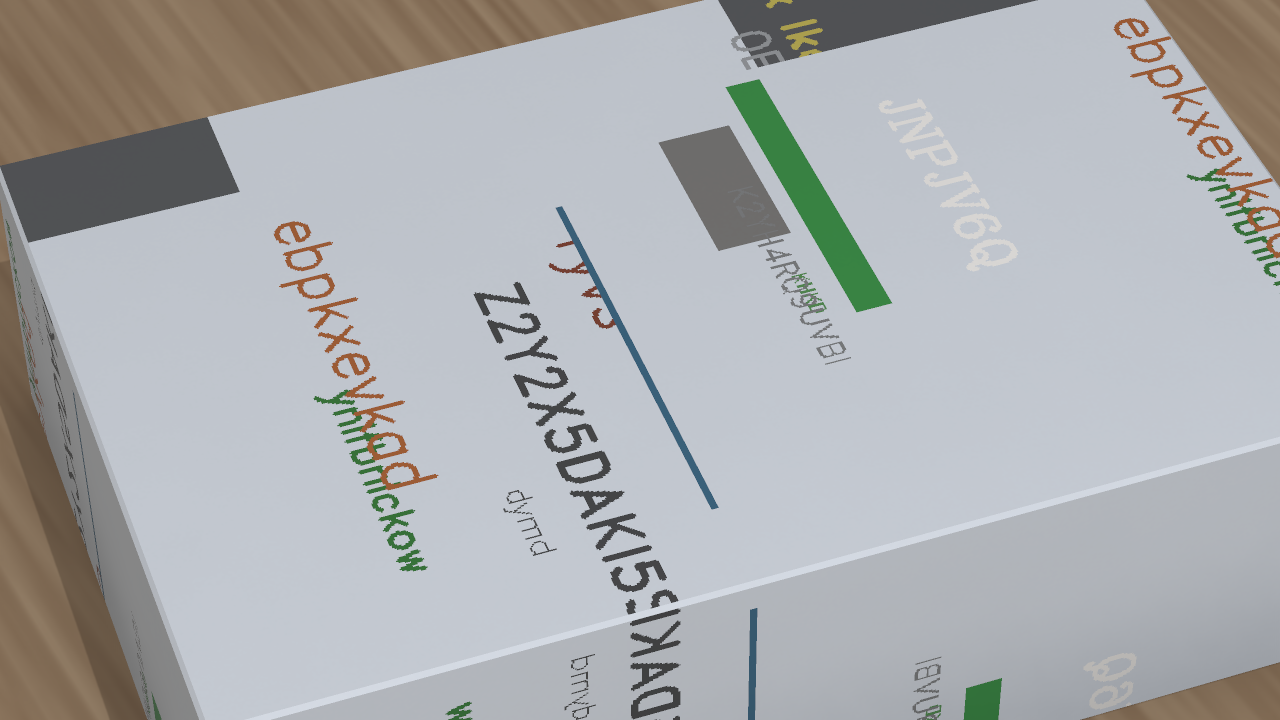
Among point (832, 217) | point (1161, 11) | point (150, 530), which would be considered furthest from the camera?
point (1161, 11)

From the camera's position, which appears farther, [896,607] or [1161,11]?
[1161,11]

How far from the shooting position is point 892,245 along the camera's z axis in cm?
72.3

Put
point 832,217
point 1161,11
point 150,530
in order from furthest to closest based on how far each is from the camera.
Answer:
1. point 1161,11
2. point 832,217
3. point 150,530

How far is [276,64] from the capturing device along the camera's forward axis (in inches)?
33.74

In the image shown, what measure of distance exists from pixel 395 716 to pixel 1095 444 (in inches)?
5.18

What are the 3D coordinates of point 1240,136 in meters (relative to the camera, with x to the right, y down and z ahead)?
(0.113, -0.042, 0.744)

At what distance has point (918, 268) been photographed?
0.719 meters

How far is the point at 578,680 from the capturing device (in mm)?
664

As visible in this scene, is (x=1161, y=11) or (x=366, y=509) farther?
(x=1161, y=11)

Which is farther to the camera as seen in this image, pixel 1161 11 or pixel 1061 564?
pixel 1161 11

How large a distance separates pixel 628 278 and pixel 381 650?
9.8 cm

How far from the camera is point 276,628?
65.7 cm

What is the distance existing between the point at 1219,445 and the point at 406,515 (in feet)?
0.463

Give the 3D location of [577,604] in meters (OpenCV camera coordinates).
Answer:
(-0.010, 0.041, 0.660)

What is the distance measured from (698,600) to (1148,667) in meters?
0.101

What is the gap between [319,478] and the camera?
2.237ft

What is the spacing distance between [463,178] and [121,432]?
8.8 centimetres

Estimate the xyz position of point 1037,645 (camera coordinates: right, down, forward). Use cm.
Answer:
(7.1, 5.1, 70.2)

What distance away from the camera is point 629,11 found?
869 mm

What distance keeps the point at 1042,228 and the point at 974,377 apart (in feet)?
0.137

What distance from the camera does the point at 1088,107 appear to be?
0.750 metres

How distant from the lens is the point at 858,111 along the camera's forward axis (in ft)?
2.461
